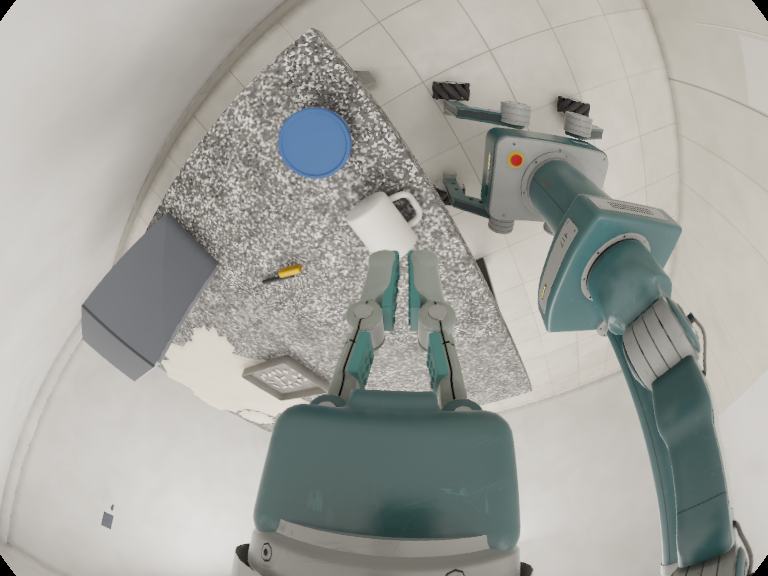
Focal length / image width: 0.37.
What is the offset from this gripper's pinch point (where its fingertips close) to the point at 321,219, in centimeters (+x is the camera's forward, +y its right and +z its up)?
(38.0, -12.3, 12.2)

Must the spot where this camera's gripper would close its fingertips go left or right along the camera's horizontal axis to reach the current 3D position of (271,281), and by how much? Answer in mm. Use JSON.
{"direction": "left", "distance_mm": 261}

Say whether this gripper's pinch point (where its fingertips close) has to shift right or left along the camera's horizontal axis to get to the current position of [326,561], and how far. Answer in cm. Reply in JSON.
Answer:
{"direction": "left", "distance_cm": 1.7}

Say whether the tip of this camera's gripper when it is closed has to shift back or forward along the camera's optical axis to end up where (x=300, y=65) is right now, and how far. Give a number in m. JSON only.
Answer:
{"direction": "forward", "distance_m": 0.191}

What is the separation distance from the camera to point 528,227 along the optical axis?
126.3 cm

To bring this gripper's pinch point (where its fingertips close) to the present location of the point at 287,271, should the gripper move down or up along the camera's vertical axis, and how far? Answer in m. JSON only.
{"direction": "up", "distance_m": 0.031}

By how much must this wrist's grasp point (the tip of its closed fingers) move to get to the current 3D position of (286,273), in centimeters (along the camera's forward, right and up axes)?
(45.3, -21.5, 2.7)

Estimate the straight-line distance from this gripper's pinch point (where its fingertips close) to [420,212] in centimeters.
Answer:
37.0

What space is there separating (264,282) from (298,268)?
10.7cm

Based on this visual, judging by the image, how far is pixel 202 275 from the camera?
539 mm

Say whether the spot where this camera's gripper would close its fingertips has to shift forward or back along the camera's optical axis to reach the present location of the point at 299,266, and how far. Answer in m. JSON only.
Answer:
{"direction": "forward", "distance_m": 0.450}

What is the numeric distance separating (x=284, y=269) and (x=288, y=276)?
18 millimetres

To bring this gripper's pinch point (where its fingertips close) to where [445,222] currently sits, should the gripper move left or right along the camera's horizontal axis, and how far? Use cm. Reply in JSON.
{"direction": "right", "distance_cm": 10.1}

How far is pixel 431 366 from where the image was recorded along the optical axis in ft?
0.280

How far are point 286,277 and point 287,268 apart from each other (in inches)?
0.89

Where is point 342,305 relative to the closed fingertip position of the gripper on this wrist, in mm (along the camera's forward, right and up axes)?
(537, -106, -45)

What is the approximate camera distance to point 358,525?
0.039 metres

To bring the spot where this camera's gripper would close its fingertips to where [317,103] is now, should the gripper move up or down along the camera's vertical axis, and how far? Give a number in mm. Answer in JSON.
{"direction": "up", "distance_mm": 275}

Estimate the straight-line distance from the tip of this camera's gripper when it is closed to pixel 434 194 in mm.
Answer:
377

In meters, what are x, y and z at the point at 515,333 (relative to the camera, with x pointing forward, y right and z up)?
(1.833, 0.933, -0.323)
